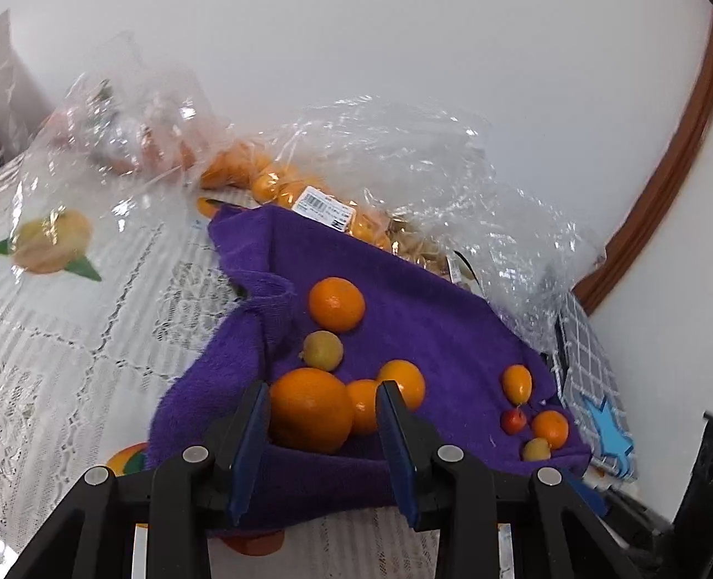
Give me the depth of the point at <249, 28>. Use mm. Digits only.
301
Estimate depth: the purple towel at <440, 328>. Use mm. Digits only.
330
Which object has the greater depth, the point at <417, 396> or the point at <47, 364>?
point at <417, 396>
